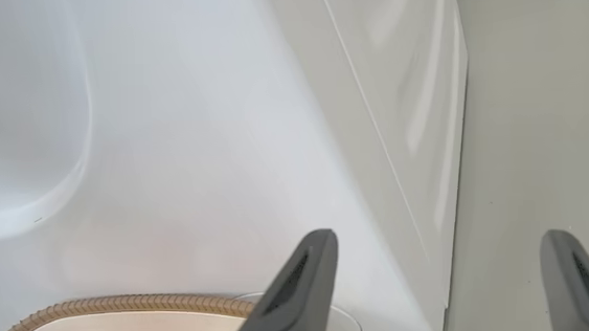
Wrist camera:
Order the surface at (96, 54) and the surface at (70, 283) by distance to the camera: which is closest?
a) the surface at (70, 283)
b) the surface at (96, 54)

b)

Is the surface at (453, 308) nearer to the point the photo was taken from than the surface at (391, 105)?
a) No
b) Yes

a)

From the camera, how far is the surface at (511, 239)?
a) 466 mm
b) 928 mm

a)

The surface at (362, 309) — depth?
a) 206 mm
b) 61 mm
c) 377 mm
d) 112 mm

c)

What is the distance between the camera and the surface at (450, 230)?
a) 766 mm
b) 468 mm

b)

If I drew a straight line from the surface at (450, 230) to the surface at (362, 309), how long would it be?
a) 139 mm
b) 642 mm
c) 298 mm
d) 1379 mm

a)

